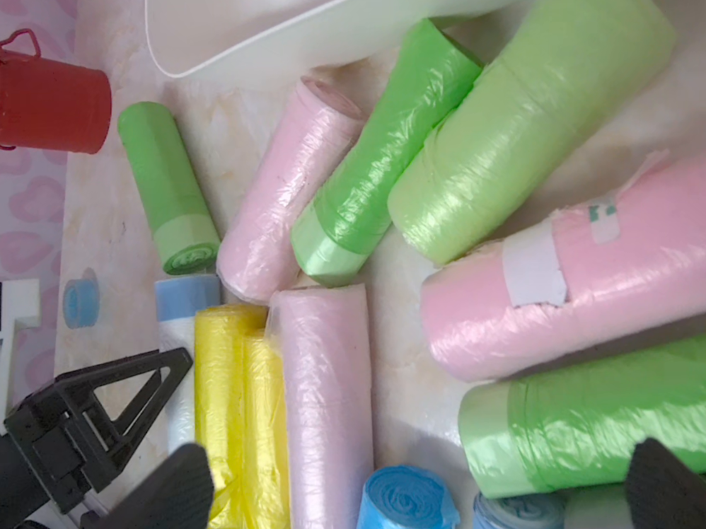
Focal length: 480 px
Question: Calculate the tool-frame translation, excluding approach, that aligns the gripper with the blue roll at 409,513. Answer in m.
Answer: 0.001 m left, 0.153 m down

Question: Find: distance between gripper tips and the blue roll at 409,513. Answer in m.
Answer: 0.175 m

